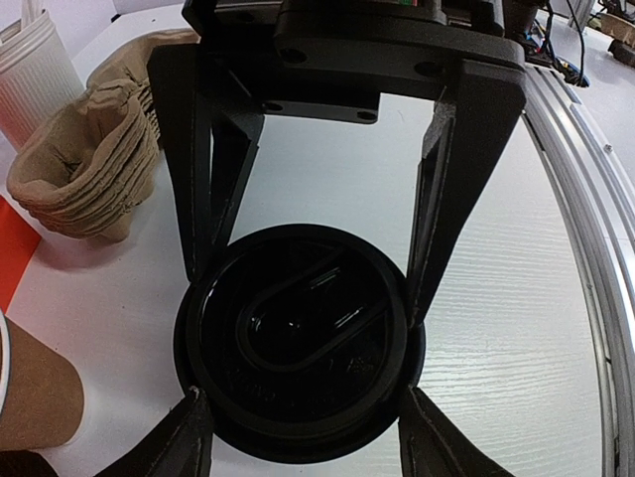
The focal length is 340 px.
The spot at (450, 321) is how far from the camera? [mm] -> 201 millimetres
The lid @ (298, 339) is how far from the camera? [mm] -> 106 millimetres
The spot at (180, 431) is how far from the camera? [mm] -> 69 millimetres
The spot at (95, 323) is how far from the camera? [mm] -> 206 millimetres
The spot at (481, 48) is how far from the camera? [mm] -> 73 millimetres
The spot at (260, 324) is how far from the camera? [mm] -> 109 millimetres
